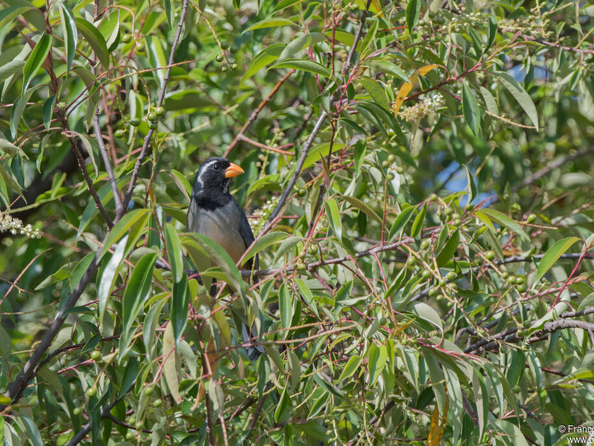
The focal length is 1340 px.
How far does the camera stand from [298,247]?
19.2 feet

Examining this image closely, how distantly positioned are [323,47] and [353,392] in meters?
1.93

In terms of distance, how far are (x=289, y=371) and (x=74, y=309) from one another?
958 millimetres

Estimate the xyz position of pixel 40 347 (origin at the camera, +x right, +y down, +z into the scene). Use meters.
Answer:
(-1.12, 0.54, 5.91)

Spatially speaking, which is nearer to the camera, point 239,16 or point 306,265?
point 306,265

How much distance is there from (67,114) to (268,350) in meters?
1.77

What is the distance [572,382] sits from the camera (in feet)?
20.2

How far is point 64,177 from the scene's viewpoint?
8840 millimetres

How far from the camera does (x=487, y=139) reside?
8.78 metres

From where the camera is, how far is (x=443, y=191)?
1049 cm

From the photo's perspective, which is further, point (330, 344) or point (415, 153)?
point (415, 153)

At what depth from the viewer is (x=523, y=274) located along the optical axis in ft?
25.4

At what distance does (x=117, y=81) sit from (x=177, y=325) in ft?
10.4

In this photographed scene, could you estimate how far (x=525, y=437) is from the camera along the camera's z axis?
6.53 m

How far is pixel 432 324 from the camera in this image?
512 centimetres

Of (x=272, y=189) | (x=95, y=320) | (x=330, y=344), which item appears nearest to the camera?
(x=330, y=344)

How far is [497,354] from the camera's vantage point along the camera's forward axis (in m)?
7.10

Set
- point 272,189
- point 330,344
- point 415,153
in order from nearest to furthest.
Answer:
point 330,344
point 272,189
point 415,153

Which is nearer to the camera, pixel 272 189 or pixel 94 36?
pixel 94 36

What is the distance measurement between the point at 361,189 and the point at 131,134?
1478mm

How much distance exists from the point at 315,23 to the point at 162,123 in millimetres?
2608

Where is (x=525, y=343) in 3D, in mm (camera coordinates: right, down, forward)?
(900, 473, 5298)

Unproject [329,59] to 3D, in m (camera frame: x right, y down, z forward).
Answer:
(0.20, -1.01, 8.33)
